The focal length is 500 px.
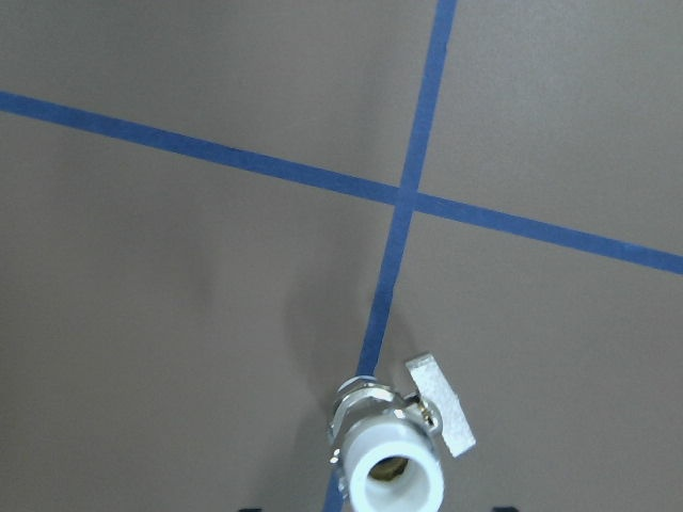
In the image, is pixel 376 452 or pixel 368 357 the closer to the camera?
pixel 376 452

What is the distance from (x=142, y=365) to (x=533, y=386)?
0.684 feet

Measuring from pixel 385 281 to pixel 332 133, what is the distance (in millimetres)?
83

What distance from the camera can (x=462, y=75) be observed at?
0.264 meters

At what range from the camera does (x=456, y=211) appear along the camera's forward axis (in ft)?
0.870

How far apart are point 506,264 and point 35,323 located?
249 millimetres

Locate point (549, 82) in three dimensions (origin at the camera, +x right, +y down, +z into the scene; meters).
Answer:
(0.112, -0.095, 0.267)

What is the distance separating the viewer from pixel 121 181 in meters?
0.256

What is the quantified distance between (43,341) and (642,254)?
1.060 feet

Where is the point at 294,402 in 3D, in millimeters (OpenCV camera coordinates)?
(-25, 77, 263)

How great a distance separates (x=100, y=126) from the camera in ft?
0.837

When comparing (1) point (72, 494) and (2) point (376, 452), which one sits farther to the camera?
(1) point (72, 494)

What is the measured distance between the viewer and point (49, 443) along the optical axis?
0.256m

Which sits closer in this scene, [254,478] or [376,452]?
[376,452]

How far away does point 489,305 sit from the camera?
0.876ft

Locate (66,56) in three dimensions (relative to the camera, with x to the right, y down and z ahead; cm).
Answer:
(-14.1, -10.4, 25.4)

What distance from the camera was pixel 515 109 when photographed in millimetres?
266

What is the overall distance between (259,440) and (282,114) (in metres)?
0.172

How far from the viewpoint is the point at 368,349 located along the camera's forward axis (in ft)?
0.867

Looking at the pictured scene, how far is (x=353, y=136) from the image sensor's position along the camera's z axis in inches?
10.31
